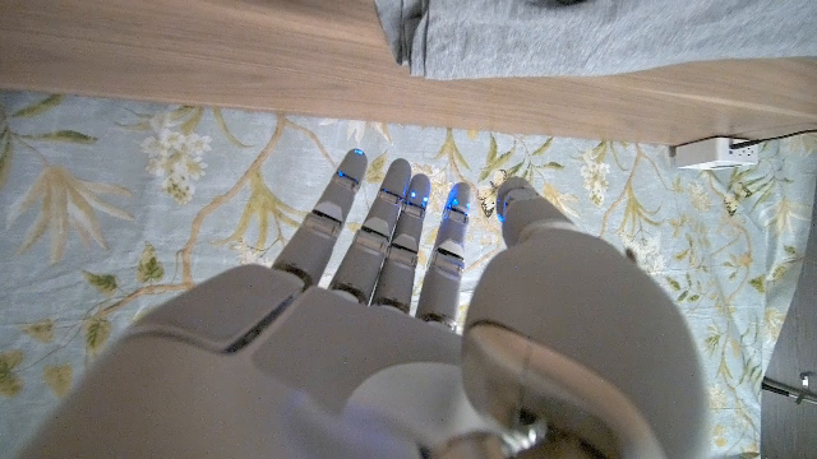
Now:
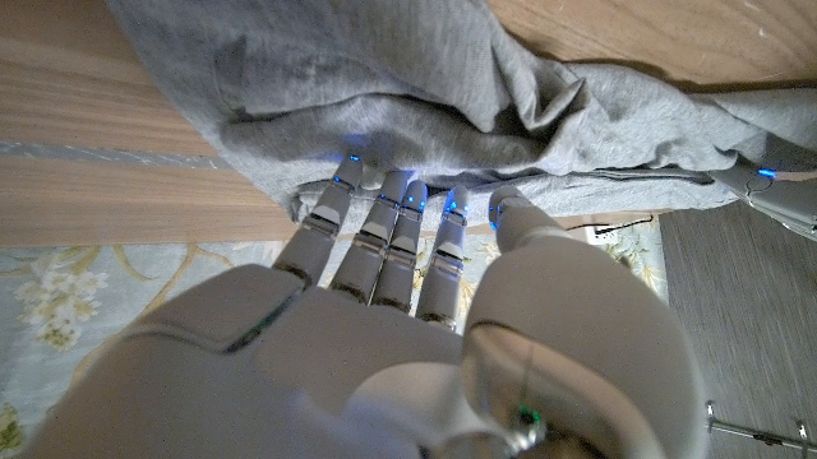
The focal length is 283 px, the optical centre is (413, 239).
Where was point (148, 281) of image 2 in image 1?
[245, 148]
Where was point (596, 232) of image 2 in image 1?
[731, 146]
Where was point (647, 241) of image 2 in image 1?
[794, 169]
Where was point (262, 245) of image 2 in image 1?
[346, 124]
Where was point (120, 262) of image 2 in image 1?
[220, 127]
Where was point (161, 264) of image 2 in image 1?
[255, 133]
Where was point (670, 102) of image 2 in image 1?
out of view
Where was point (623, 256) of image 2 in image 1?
[750, 188]
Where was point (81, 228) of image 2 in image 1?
[187, 73]
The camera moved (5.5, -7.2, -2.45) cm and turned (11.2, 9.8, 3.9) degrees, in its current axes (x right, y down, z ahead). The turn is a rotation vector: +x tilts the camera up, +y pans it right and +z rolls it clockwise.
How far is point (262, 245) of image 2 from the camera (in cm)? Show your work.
Match in image 1: (346, 124)
Lens distortion: small, but non-square pixels can throw off triangulation
Estimated depth ~ 43.0 cm
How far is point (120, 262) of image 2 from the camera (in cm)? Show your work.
Match in image 1: (220, 127)
Lens distortion: small, but non-square pixels can throw off triangulation
Estimated depth ~ 35.6 cm
